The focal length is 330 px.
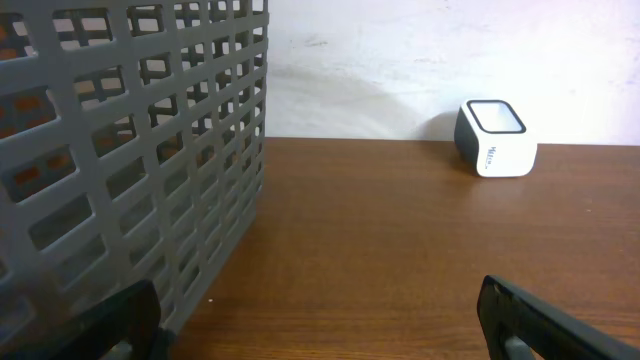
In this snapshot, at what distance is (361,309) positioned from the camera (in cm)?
29.3

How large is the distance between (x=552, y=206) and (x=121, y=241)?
19.54 inches

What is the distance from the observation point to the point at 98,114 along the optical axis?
136mm

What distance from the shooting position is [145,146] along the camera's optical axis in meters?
0.168

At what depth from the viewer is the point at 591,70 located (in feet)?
1.794

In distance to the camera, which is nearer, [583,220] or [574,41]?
[583,220]

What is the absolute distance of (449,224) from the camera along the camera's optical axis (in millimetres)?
403

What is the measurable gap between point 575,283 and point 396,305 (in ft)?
0.612

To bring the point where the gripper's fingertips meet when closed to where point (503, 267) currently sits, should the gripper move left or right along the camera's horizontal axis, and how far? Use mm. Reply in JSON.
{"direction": "right", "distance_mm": 193}

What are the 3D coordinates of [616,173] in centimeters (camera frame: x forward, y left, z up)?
(51.6, -47.4, 1.2)

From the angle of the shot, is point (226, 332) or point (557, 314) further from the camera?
point (226, 332)

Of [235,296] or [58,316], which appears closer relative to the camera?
[58,316]

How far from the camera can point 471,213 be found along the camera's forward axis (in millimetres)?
422

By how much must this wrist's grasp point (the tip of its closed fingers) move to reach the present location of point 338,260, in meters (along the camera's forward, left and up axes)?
(0.253, -0.020, -0.051)

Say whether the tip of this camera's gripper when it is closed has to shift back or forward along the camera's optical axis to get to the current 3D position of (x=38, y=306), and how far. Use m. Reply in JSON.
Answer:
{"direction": "forward", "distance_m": 0.029}

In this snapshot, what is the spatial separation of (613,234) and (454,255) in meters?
0.209

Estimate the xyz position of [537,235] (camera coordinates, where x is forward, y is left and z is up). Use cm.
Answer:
(38.4, -25.9, -6.5)

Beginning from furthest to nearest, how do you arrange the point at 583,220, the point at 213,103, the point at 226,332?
the point at 583,220, the point at 226,332, the point at 213,103

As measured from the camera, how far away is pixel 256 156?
0.350 m

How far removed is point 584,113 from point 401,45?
36.2 centimetres

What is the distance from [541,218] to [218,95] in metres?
0.414

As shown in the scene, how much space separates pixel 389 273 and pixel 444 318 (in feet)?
0.219

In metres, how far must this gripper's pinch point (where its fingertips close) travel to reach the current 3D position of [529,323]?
0.053

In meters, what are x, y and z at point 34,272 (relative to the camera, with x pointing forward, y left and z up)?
(0.121, 0.108, -0.034)

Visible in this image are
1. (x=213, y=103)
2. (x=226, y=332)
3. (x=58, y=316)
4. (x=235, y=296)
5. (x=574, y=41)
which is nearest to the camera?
(x=58, y=316)

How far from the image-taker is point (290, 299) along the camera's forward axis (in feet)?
0.993

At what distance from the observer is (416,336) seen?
0.886 ft
